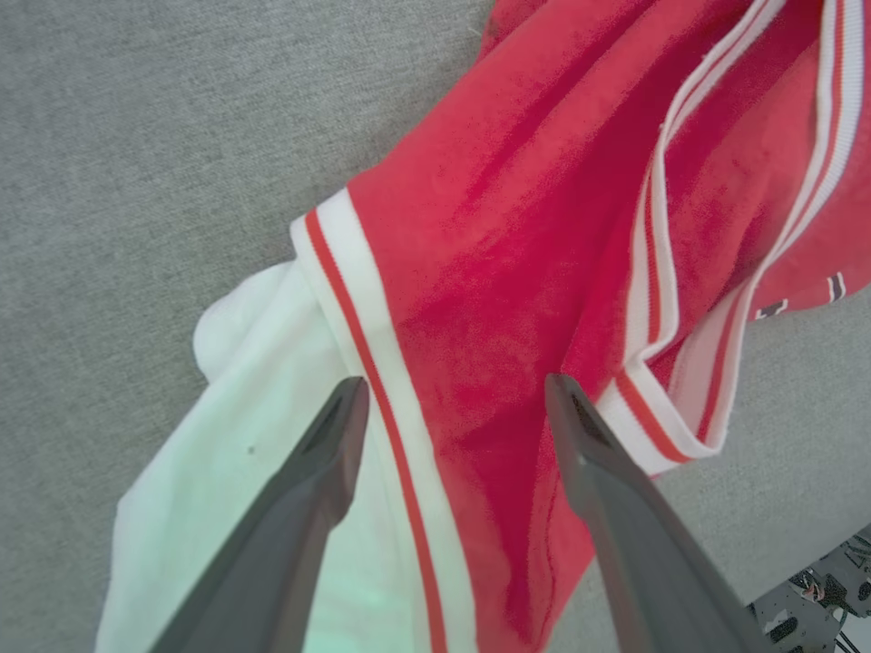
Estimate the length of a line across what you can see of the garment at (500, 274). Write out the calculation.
Actual span ≈ 12.7 cm
Edge pixels: (381, 162), (695, 458)
Span in the image = √((695 - 381)² + (458 - 162)²) = 432 px
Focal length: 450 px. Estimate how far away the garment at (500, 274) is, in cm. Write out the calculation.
Distance = focal length × actual span / span in the image = 450 × 12.7 / 432 = 13.2 cm
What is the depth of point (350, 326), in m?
0.14
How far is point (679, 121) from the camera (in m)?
0.14
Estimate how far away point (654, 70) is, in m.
0.14
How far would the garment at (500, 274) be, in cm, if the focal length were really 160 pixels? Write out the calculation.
Distance = focal length × actual span / span in the image = 160 × 12.7 / 432 = 4.7 cm
